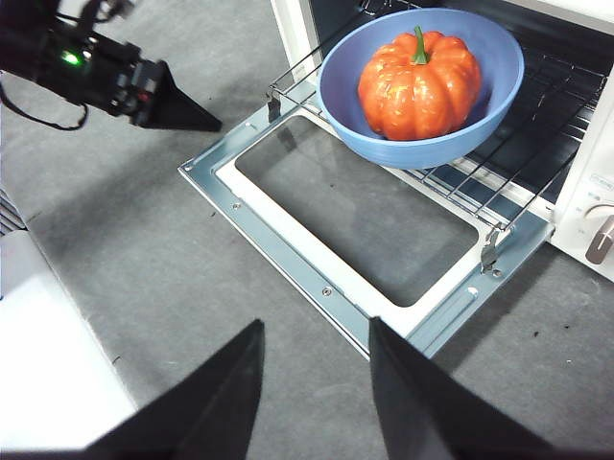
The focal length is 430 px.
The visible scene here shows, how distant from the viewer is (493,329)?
321 millimetres

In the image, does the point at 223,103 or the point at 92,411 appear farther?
the point at 223,103

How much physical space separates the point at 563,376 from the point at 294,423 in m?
0.189

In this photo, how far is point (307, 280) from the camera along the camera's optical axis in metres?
0.326

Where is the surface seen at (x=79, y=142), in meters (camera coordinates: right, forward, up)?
(-0.293, 0.541, 0.108)

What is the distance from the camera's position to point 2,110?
0.617 meters

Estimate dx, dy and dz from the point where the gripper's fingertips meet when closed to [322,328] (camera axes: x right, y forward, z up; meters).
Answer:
(0.006, 0.223, -0.050)

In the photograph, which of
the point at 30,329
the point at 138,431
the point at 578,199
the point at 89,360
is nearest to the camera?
the point at 138,431

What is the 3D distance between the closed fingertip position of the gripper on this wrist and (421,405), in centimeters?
4.9

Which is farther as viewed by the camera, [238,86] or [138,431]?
[238,86]

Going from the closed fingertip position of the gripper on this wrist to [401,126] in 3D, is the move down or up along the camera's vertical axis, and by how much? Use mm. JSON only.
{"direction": "up", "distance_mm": 98}

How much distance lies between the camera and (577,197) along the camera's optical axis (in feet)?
0.884

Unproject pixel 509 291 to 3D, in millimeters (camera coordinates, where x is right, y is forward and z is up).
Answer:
(150, 334, -49)

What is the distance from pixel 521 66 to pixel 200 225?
308 mm

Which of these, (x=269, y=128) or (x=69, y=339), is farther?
(x=269, y=128)

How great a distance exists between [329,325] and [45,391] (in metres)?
0.245

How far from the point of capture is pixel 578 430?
275 millimetres

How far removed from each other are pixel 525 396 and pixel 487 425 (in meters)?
0.261

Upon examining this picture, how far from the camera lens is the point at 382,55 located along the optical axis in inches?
12.00

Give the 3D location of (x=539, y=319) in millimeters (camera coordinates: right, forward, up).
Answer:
(164, 318, -67)

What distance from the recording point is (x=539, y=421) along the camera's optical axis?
0.929 ft

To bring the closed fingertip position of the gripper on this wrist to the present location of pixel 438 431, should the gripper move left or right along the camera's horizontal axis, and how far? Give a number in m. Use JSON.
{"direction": "right", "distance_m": 0.019}

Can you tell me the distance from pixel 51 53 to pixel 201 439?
0.375m

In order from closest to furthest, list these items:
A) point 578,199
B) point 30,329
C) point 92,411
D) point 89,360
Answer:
point 578,199
point 92,411
point 89,360
point 30,329

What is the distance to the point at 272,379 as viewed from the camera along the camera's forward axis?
0.332m

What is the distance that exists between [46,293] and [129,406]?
15.7 centimetres

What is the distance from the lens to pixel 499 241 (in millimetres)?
312
